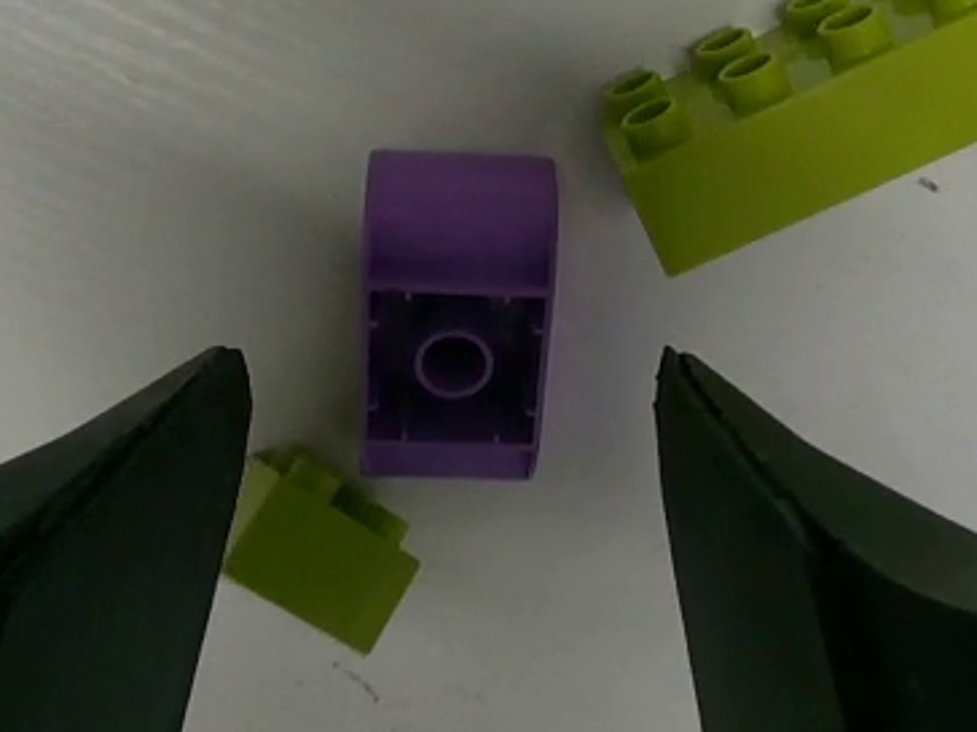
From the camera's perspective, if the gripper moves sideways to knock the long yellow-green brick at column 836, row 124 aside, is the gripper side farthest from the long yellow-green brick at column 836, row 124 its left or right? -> left
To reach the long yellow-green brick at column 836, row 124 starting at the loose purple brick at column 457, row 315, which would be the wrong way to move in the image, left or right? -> left
